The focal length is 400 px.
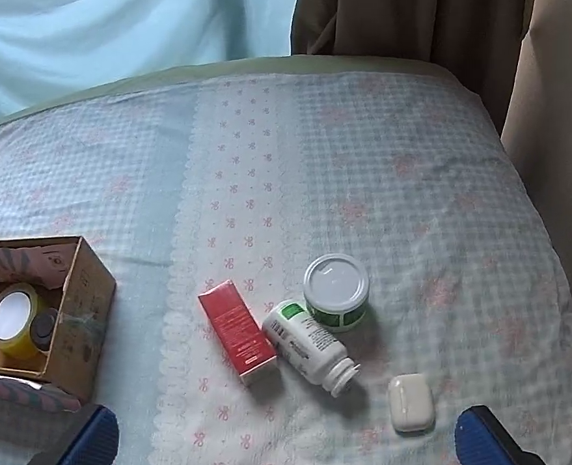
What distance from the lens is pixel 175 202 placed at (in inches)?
21.74

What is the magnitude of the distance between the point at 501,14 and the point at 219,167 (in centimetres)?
63.7

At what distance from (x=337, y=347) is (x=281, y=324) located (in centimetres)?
6.0

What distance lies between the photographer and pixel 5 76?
3.094 ft

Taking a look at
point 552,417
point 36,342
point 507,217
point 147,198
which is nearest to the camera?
point 552,417

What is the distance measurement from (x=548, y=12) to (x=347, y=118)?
0.49 metres

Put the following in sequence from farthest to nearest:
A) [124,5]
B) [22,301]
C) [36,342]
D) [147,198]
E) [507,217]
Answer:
[124,5]
[147,198]
[507,217]
[22,301]
[36,342]

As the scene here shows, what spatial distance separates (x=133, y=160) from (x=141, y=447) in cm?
44.5

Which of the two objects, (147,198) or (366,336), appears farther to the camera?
(147,198)

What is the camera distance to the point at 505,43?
67.2 centimetres

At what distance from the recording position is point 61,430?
365 mm

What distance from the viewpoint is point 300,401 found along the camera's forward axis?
37.8 cm

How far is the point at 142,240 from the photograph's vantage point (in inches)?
20.36

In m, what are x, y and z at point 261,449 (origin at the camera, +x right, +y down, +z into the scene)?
(-0.024, 0.210, 0.348)

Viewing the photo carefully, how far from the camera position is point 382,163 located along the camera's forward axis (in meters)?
0.56

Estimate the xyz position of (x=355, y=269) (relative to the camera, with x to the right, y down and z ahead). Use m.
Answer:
(0.071, 0.037, 0.405)

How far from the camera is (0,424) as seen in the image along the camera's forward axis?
365 millimetres

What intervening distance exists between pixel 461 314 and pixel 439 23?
65.1 cm

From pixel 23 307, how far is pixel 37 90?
0.90m

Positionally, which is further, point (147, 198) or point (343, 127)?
point (343, 127)

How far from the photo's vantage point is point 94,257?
43.0 centimetres

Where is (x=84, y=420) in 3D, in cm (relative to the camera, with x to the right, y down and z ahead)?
(-5.5, 4.8, 8.9)

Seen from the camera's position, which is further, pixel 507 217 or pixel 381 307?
pixel 507 217
